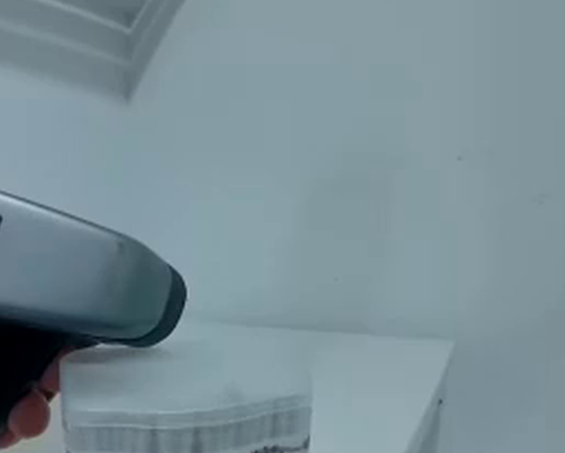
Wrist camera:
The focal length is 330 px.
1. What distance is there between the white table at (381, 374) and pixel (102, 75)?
51.4 inches
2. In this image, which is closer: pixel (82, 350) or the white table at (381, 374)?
Pixel (82, 350)
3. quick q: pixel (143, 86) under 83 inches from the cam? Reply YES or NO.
YES
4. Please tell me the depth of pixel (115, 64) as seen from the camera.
46.2 inches
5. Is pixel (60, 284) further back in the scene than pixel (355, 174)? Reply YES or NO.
NO
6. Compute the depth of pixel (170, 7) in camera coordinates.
43.6 inches
